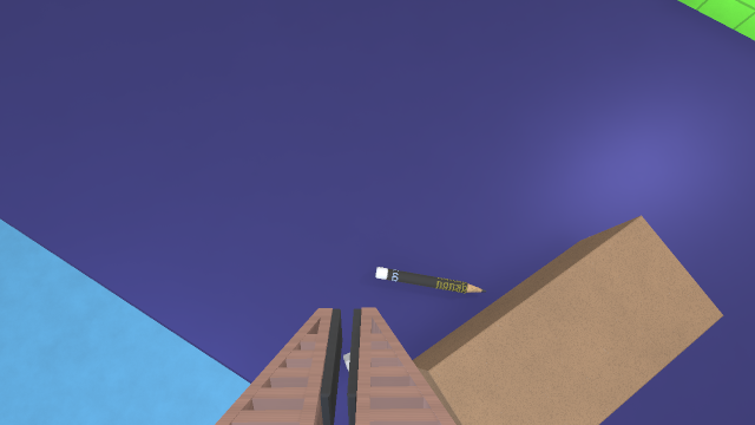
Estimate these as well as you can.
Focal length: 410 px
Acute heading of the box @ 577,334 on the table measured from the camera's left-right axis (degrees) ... 33 deg
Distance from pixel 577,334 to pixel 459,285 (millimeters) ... 118 millimetres
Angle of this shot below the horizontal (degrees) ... 72 deg
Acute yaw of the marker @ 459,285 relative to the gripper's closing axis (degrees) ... 10 deg
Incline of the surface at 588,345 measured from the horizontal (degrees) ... 0 deg
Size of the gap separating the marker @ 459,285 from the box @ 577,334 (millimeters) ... 13 millimetres
